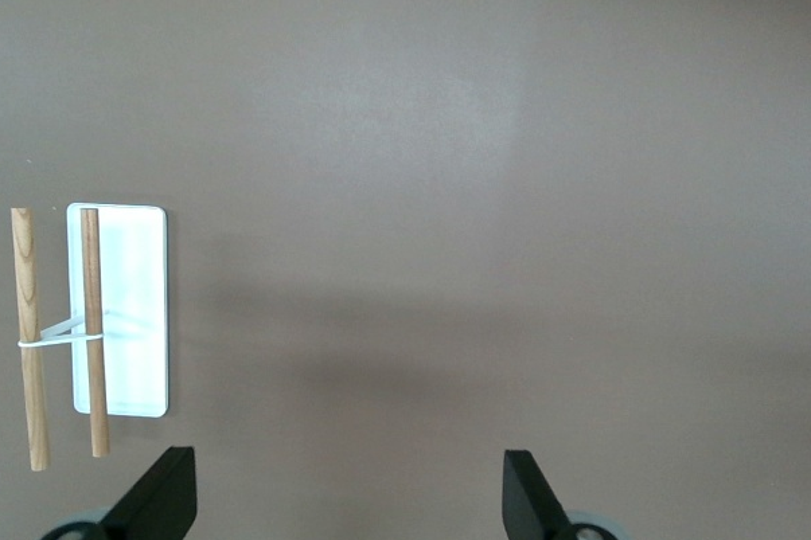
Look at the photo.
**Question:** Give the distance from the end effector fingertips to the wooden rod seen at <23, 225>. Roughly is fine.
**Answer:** 38 cm in a straight line.

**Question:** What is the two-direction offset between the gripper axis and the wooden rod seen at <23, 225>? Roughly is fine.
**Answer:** It's 27 cm left and 7 cm up.

